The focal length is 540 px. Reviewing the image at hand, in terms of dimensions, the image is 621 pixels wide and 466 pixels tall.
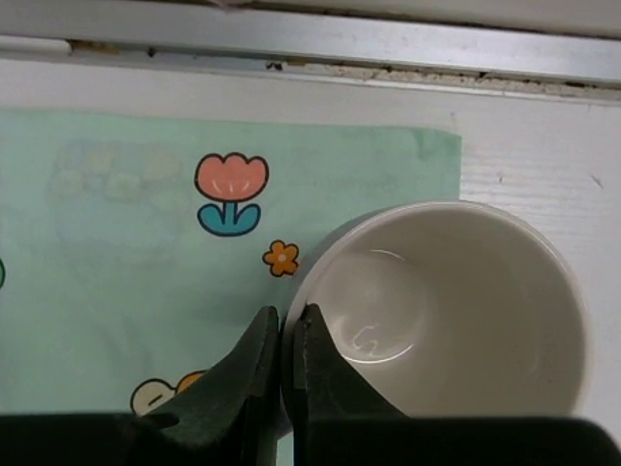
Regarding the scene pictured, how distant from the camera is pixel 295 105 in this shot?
0.818ft

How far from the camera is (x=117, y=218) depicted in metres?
0.242

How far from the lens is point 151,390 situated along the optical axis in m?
0.238

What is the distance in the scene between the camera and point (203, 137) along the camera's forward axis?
0.246 metres

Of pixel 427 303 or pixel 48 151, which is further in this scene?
pixel 48 151

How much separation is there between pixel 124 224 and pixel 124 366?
0.063m

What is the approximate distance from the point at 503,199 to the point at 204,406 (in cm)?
20.8

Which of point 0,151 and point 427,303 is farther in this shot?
point 0,151

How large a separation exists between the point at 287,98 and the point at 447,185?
8.4 cm

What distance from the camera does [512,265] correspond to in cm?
16.6

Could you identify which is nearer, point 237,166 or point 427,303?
point 427,303

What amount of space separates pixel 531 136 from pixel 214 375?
0.700 feet

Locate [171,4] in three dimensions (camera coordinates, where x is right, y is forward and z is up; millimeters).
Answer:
(-65, 254, 108)

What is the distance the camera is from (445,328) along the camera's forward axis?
0.192 m

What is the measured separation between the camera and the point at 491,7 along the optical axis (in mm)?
248

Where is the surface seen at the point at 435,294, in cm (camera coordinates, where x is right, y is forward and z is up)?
(4.5, 19.3, -2.2)

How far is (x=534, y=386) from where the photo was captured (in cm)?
16.2

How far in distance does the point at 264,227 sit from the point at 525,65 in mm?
146

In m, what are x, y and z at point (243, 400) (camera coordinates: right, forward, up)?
(-0.010, 0.080, -0.025)

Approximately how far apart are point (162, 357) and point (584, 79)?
23.8 centimetres

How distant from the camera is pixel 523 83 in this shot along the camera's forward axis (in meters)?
0.258
